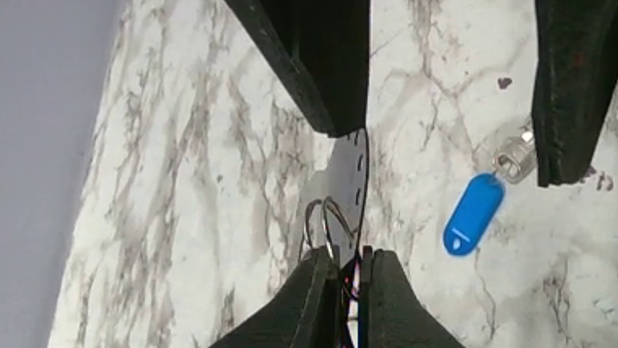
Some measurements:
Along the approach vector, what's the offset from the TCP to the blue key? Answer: 13.8 centimetres
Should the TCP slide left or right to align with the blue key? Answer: right
